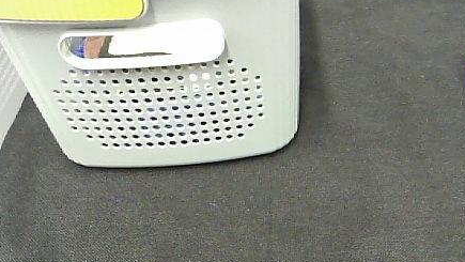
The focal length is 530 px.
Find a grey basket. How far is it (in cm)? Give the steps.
Position in the image: (176, 106)
Endpoints: (15, 67), (299, 67)
Size in pixels = 299 - 15 = 284 px
Actual size ≈ 21.9 cm
Distance = focal length * actual size / size in pixels = 530 * 21.9 / 284 = 40.9 cm
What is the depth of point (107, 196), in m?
0.477
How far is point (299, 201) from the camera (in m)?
0.460
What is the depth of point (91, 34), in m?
0.377
